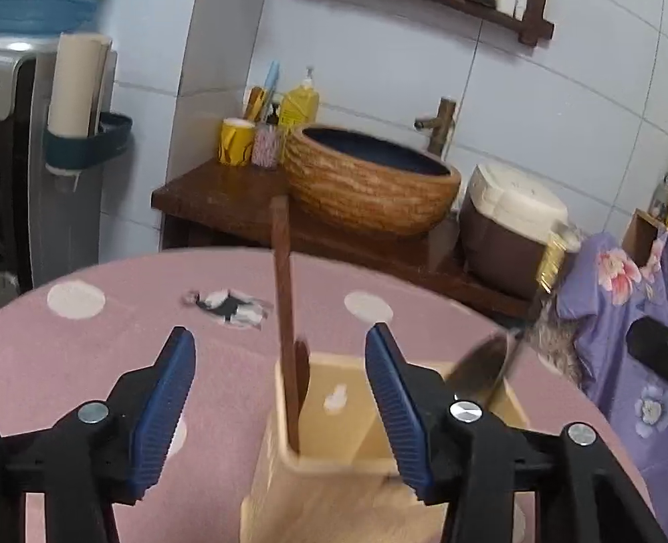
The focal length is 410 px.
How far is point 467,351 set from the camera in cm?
53.5

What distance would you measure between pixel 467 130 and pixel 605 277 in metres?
0.549

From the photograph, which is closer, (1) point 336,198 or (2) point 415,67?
(1) point 336,198

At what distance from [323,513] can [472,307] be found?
61.8 centimetres

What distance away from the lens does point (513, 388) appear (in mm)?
483

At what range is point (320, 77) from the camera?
1.006 meters

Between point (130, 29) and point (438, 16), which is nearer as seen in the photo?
point (130, 29)

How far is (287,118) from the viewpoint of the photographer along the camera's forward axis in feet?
3.245

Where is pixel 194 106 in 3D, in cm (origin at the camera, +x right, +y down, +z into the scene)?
(-28.7, -34.4, 77.5)

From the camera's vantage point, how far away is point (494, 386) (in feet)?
0.762

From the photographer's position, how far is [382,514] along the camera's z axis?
0.635 ft

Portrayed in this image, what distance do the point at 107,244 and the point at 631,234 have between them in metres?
1.519

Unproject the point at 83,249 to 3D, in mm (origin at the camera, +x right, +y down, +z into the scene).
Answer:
(-557, -40, 797)

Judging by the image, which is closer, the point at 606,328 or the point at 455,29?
the point at 606,328

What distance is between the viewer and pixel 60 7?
474mm

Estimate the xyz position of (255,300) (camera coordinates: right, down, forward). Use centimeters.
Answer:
(-9.8, 3.7, 50.6)

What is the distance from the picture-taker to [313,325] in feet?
1.637

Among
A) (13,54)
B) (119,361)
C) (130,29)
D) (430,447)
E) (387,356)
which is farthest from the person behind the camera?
(130,29)

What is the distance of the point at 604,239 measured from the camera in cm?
76.6

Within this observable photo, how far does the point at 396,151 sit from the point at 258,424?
79.0 centimetres

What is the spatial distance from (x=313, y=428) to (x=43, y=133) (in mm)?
636

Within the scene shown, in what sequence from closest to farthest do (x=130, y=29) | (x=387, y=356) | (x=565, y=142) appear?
(x=387, y=356), (x=130, y=29), (x=565, y=142)

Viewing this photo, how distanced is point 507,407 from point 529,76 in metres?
1.032
